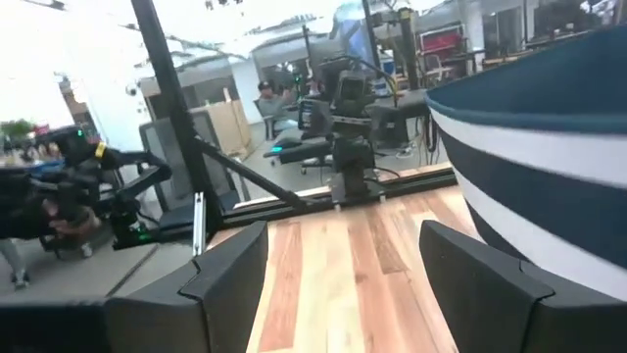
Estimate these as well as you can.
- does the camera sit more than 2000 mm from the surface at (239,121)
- Yep
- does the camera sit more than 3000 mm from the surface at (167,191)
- Nope
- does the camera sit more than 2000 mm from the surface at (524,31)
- Yep
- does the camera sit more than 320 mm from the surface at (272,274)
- Yep
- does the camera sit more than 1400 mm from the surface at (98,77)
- Yep
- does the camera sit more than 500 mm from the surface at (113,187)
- Yep
